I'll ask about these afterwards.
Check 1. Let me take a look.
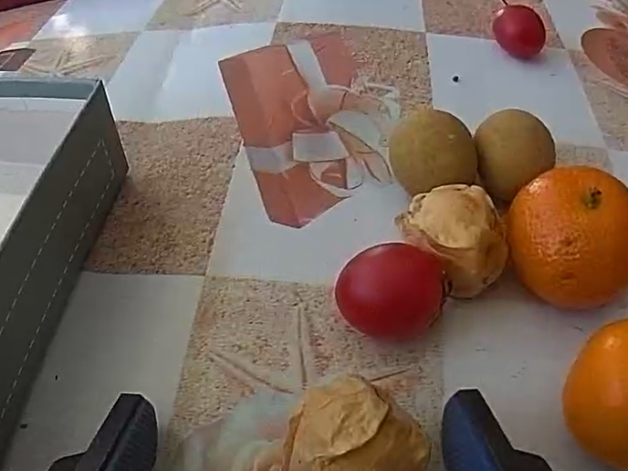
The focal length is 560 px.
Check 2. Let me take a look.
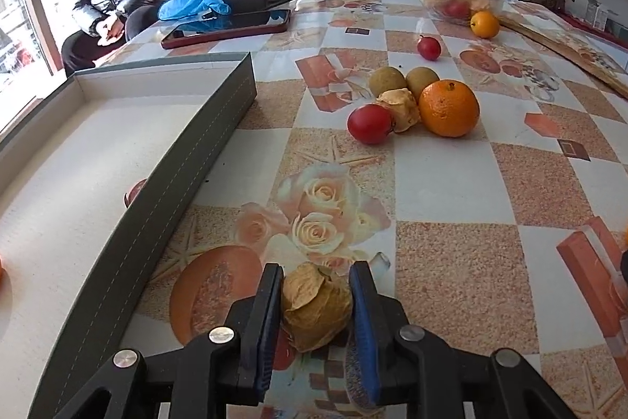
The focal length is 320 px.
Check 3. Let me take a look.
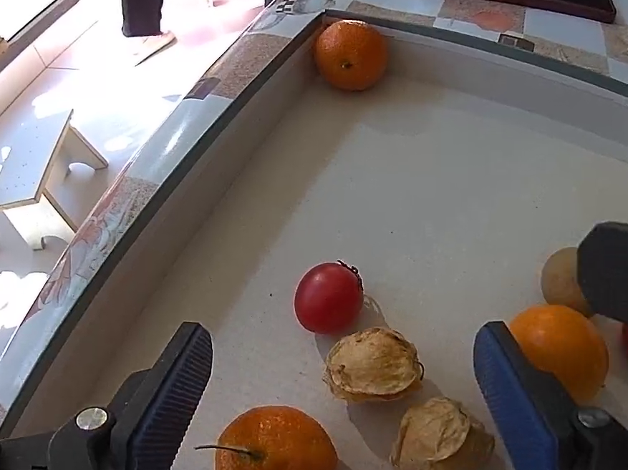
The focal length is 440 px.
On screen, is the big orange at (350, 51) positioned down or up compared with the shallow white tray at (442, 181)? up
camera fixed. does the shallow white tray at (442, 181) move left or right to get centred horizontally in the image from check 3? left
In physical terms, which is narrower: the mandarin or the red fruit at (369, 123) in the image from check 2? the red fruit
